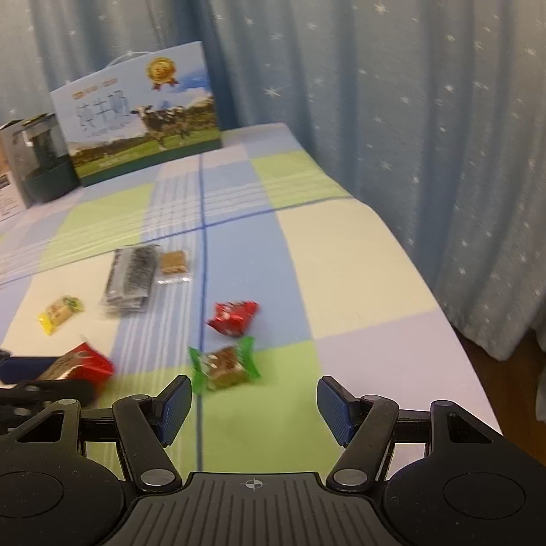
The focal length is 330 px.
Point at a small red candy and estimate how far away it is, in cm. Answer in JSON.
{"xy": [233, 316], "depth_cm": 21.7}
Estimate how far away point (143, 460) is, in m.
0.062
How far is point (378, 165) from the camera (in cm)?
68.6
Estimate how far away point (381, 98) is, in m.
0.568
